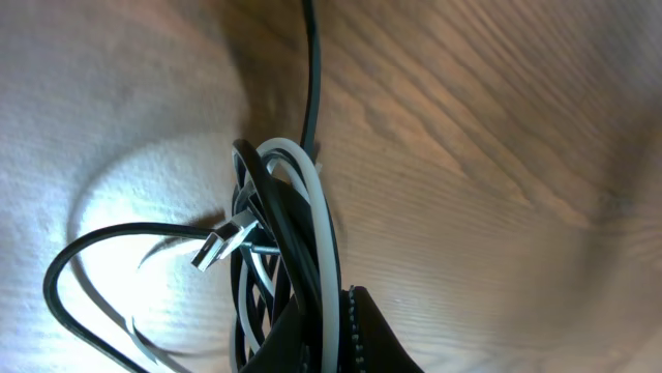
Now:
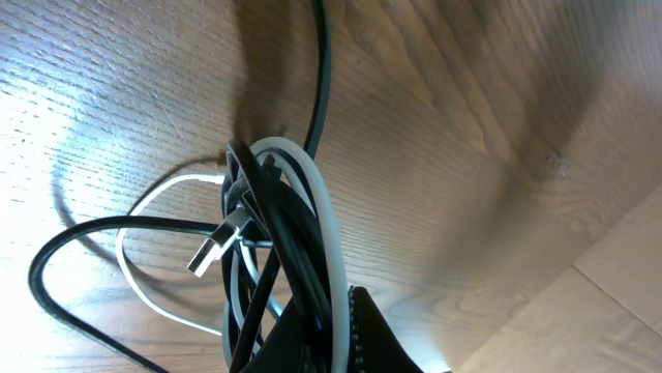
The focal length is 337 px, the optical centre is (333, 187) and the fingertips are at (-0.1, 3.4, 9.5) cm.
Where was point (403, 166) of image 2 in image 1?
[445, 231]
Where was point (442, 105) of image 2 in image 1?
[470, 169]
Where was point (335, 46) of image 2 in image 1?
[361, 141]
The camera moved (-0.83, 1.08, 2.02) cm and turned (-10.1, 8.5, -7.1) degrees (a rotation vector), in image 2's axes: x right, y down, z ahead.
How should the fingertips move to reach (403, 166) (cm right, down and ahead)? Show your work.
Match in image 1: (445, 231)
Lens distortion: small
Without the rotation = (445, 231) rotated by (10.1, -8.5, 7.1) degrees = (389, 181)
Shift in y = 181 - 166 = 15 px
Pixels from centre = 181 - 187 = -6 px
Depth = (focal length · move down - pixels from centre · move ahead) / shift = (337 · 1.08 - (-6) · 2.02) / 15 = (363.96 - (-12.12)) / 15 = 376.08 / 15 = 25.1 cm
Right of the camera = (x - centre x) · depth / focal length = (403 - 333) · 25.1 / 337 = 5.2 cm
Down from the camera = (y - centre y) · depth / focal length = (166 - 187) · 25.1 / 337 = -1.6 cm
Offset = (right, down, depth) - fingertips = (5.2, -1.6, 25.1) - (-0.1, 3.4, 9.5) = (5.3, -5.0, 15.6) cm
Is that point where the fingertips would close? no
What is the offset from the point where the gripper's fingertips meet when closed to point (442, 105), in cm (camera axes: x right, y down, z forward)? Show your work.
Match in image 1: (470, 169)
Lens distortion: small
Without the rotation = (470, 169) rotated by (10.1, -8.5, 7.1) degrees = (422, 124)
Shift in x = 422 - 442 = -20 px
Pixels from centre = 422 - 333 = 89 px
Depth = (focal length · move right - pixels from centre · move ahead) / shift = (337 · (-0.83) - 89 · 2.02) / (-20) = (-279.71 - 179.78) / (-20) = -459.49 / (-20) = 23.0 cm
Right of the camera = (x - centre x) · depth / focal length = (442 - 333) · 23.0 / 337 = 7.4 cm
Down from the camera = (y - centre y) · depth / focal length = (105 - 187) · 23.0 / 337 = -5.6 cm
Offset = (right, down, depth) - fingertips = (7.4, -5.6, 23.0) - (-0.1, 3.4, 9.5) = (7.5, -9.0, 13.5) cm
Is that point where the fingertips would close? no
